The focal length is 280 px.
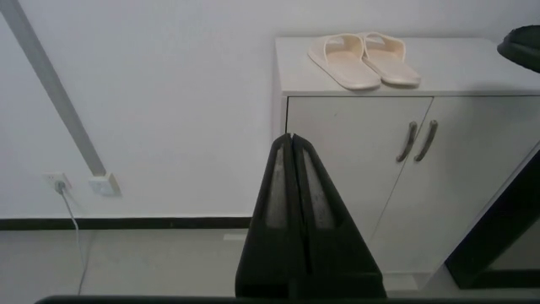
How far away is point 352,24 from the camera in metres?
0.621

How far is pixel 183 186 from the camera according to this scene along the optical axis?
0.911 m

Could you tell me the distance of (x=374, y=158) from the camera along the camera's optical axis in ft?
1.678

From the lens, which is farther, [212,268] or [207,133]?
[212,268]

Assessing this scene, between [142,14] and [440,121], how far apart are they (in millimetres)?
625

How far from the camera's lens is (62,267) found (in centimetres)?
93.3

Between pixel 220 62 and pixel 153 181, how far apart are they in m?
0.462

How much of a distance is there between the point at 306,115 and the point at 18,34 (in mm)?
643

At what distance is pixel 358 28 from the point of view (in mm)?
627

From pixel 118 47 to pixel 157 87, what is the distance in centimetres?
11.7

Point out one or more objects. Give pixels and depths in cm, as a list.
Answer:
- cream slippers (364, 59): 47.6 cm

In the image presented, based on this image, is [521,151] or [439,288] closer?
[521,151]

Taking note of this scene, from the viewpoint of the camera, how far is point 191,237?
3.340ft

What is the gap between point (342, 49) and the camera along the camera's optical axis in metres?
0.489

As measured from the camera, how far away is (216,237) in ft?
3.358

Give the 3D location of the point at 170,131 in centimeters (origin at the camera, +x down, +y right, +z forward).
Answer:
(-6.5, -27.6, 77.1)

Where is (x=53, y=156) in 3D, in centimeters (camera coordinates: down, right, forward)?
(0.6, -63.9, 81.1)

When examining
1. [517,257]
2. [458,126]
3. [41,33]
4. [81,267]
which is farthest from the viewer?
[81,267]
